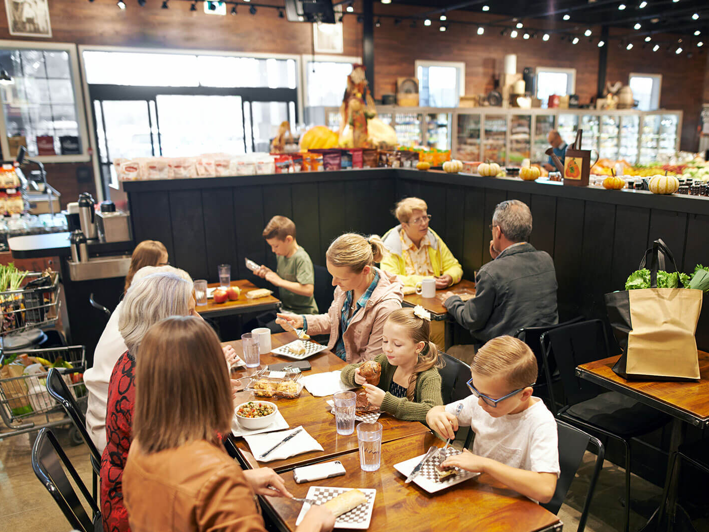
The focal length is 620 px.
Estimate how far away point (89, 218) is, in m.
4.730
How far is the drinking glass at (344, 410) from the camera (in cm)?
220.1
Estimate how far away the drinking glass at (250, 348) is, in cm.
287.3
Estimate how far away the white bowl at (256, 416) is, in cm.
223.8
